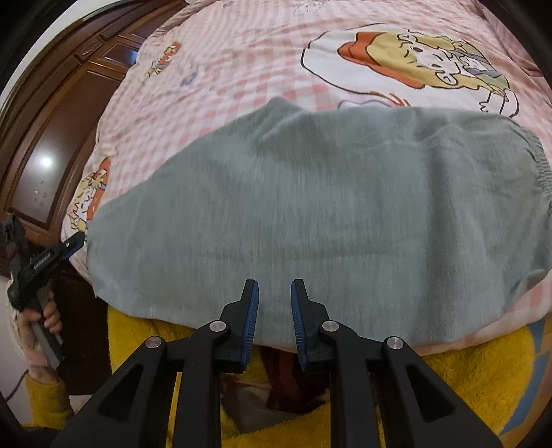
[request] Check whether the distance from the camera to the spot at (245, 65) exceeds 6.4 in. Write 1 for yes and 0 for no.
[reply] 1
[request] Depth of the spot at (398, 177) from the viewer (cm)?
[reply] around 12.6 cm
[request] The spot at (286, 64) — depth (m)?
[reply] around 0.243 m
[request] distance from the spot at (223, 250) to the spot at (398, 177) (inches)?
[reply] around 5.7 in
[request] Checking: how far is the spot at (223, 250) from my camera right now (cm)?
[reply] around 17.0 cm
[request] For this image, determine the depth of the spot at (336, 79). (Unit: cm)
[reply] around 19.0 cm
